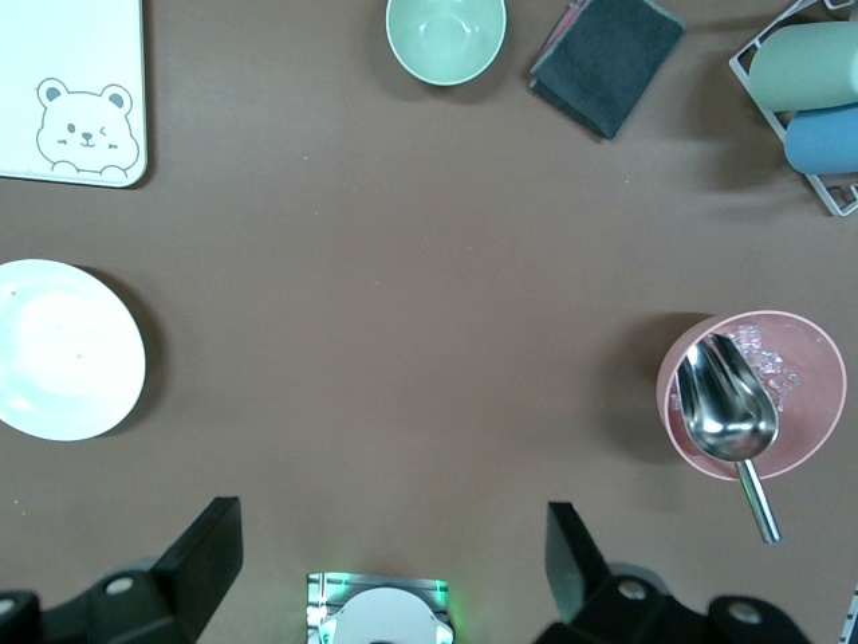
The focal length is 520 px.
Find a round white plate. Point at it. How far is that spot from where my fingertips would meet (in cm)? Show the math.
Where the fingertips would meet: at (398, 513), depth ≈ 16.4 cm
Round white plate: at (73, 356), depth ≈ 64.3 cm
Forward = object depth − fingertip depth = 64.3 − 16.4 = 47.9 cm
Right of the fingertips ≈ -43.9 cm
Down from the fingertips ≈ -2.0 cm
Straight-line distance = √(forward² + right² + down²) = √(47.9² + (-43.9)² + (-2.0)²) = 65.0 cm
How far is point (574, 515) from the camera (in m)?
0.13
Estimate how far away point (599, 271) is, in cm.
62.3
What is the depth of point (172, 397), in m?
0.66
